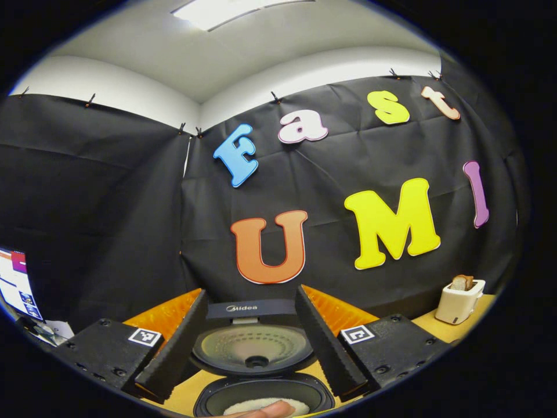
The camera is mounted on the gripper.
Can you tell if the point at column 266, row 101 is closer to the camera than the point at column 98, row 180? No
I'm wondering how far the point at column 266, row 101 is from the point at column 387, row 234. 1015mm
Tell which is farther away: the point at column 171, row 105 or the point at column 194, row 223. The point at column 171, row 105
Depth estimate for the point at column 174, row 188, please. 842mm
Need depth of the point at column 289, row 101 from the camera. 821mm
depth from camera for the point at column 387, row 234 536mm
